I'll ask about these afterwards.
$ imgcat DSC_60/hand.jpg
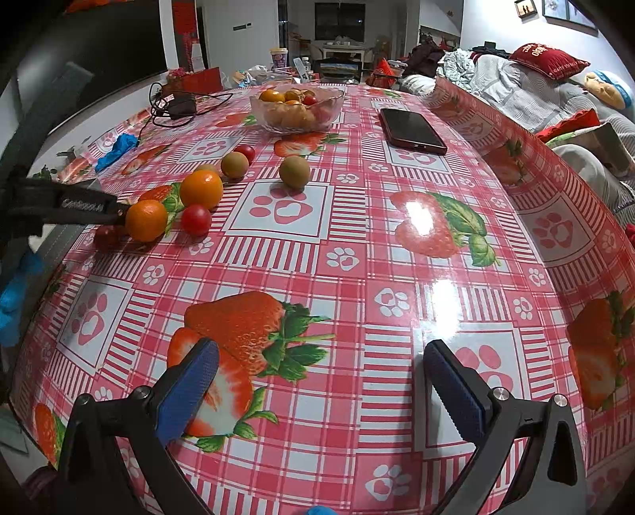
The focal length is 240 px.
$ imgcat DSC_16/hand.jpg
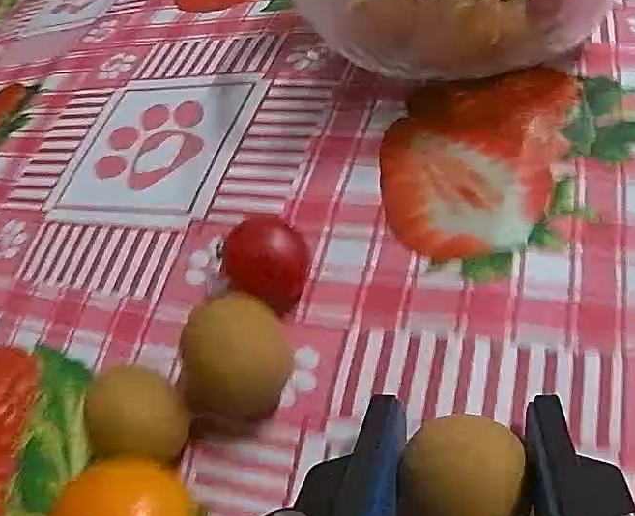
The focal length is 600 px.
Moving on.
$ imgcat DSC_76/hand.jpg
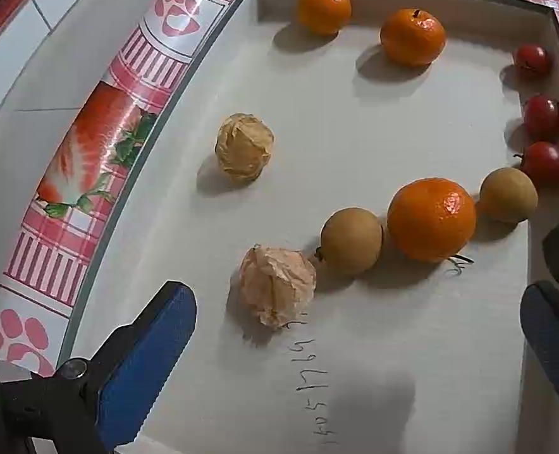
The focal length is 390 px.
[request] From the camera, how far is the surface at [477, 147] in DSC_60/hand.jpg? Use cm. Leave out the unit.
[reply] 26.2
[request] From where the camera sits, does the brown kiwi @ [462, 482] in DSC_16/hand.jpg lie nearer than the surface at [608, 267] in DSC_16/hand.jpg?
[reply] yep
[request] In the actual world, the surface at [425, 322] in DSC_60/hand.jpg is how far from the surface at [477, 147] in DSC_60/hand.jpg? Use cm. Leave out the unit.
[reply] 30.0
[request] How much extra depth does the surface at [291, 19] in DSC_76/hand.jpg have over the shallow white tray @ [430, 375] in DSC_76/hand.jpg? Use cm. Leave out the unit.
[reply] 10.2
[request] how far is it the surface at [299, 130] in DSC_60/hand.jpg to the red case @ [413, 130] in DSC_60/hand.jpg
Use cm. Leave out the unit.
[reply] 15.0
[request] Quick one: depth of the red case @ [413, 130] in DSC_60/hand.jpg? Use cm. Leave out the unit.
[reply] 27.1
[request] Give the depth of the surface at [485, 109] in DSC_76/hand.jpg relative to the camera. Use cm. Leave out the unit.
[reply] 18.4
